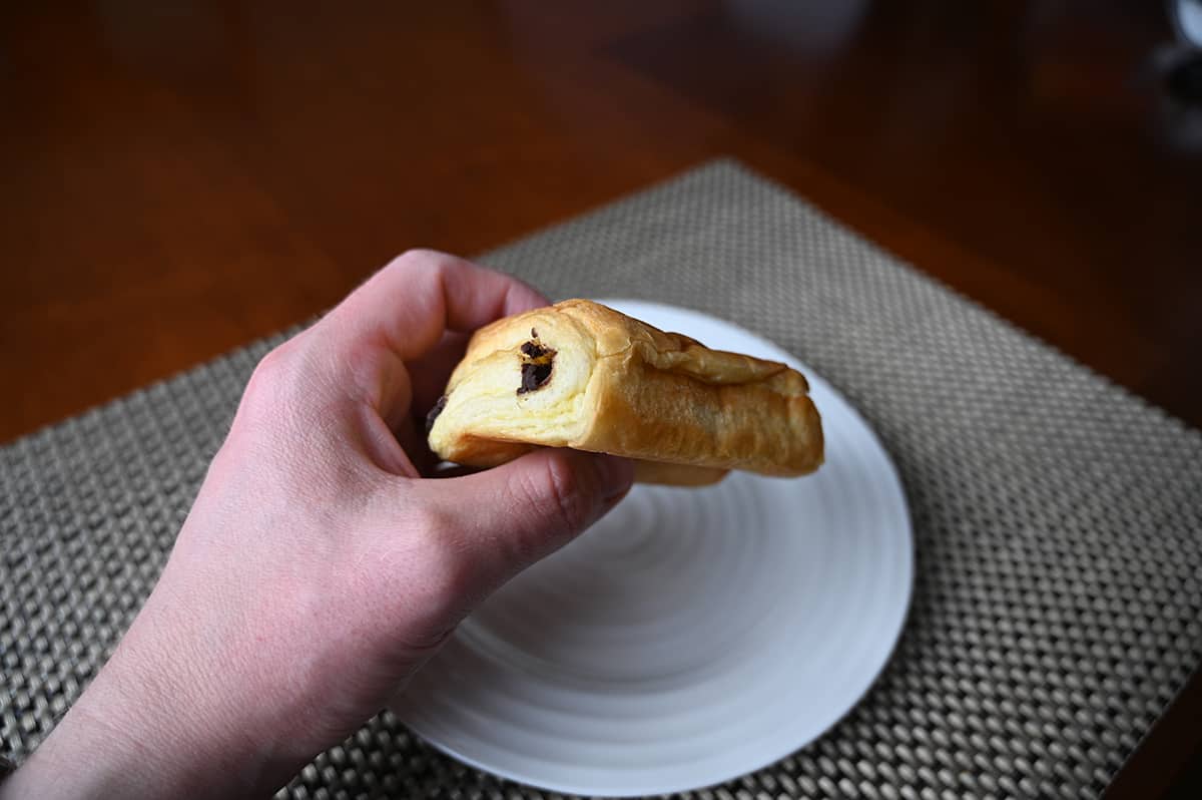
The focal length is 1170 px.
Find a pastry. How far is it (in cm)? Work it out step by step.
Pixel: (621, 401)
Opposite edges: (449, 383), (819, 422)
Size in the image = √((819 - 449)² + (422 - 383)²) = 372 px
Real size ≈ 11.0 cm
Distance = focal length × real size / size in the image = 1170 × 11.0 / 372 = 34.6 cm
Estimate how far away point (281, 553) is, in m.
0.34
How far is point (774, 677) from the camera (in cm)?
39.0
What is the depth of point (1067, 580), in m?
0.44
